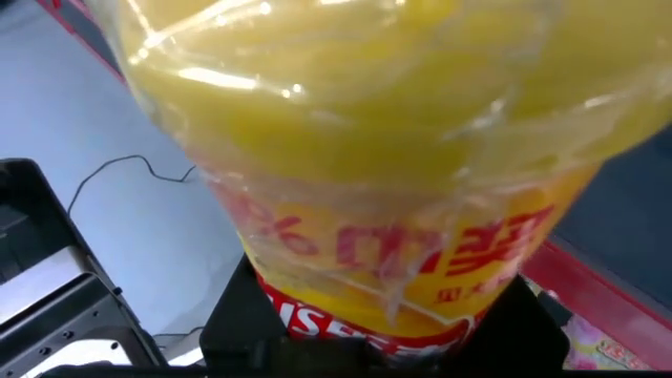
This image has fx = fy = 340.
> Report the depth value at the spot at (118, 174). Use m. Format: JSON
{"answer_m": 1.47}
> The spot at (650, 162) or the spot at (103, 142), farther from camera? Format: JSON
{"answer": "spot at (103, 142)"}
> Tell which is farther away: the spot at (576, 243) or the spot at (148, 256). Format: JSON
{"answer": "spot at (148, 256)"}
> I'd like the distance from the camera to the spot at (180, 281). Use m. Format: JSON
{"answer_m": 1.23}
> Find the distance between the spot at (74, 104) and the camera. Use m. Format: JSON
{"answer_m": 1.65}
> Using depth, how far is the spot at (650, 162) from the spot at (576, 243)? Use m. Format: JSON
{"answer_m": 0.10}
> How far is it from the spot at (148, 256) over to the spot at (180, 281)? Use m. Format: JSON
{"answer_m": 0.17}
